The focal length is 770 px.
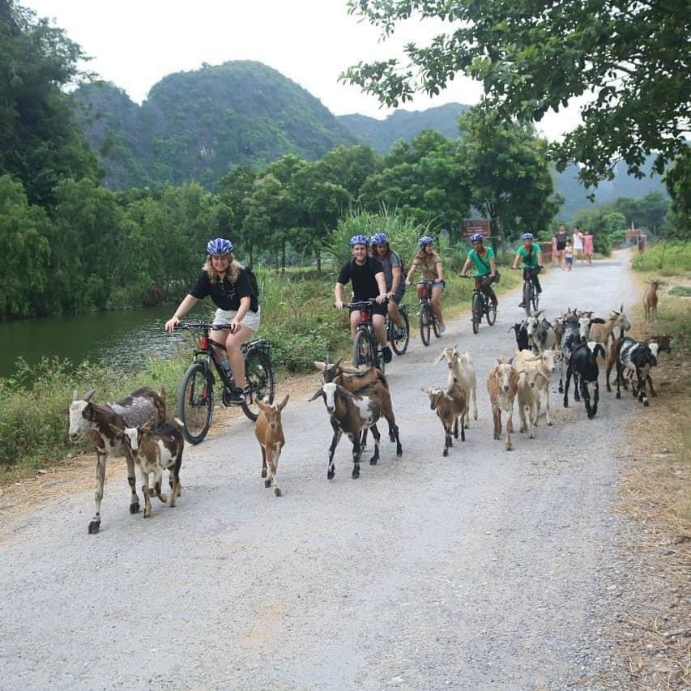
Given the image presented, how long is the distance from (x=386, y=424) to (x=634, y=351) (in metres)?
3.22

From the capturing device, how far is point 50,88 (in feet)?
206

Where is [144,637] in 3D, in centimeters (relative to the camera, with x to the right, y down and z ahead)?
(-115, 168, 443)

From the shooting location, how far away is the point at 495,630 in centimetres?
431

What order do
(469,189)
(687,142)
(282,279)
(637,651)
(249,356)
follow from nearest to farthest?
(637,651)
(249,356)
(687,142)
(282,279)
(469,189)

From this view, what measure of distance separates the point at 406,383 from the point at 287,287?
6001 mm

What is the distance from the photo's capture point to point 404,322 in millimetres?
15086

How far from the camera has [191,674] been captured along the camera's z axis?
13.2 feet

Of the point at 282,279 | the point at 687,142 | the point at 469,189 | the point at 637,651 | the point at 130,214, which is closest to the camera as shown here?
the point at 637,651

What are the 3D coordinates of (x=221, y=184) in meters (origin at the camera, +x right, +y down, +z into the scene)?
(-10.56, -13.73, 65.81)

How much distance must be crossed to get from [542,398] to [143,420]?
4.55 m

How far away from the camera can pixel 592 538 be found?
5508 mm

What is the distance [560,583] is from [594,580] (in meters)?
0.22

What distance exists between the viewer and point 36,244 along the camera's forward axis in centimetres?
4566

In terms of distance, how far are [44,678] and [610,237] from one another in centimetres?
7324

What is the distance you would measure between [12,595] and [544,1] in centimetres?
1042

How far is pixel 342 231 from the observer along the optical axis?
19.2 m

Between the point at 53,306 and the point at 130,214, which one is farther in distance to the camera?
the point at 130,214

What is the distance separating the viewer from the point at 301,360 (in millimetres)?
13562

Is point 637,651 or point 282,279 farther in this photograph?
point 282,279

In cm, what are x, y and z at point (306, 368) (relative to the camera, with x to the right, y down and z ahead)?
(-69, 41, 1365)

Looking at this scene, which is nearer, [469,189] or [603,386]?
[603,386]

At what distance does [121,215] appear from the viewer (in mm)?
55031
